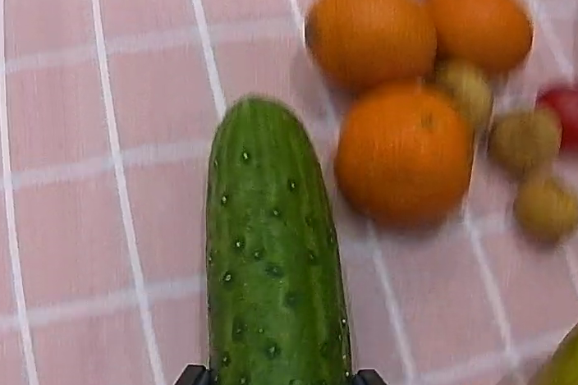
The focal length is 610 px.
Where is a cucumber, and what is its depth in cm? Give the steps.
Location: (276, 313)
Opposite edges: (208, 328), (348, 322)
Size in pixels = √((348 - 208)² + (328 - 322)²) = 140 px
True size ≈ 3.3 cm
Depth = focal length × true size / size in pixels = 610 × 3.3 / 140 = 14.4 cm
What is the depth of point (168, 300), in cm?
18.4
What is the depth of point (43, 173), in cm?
19.0
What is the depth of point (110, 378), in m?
0.173
